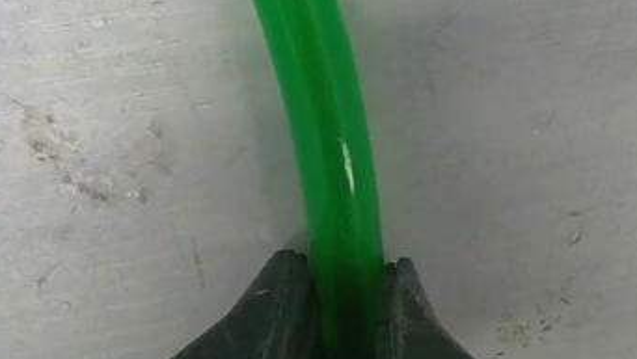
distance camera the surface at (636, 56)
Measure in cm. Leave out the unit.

14.1

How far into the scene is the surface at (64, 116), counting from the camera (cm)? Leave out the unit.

13.9

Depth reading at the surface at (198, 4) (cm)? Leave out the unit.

13.4

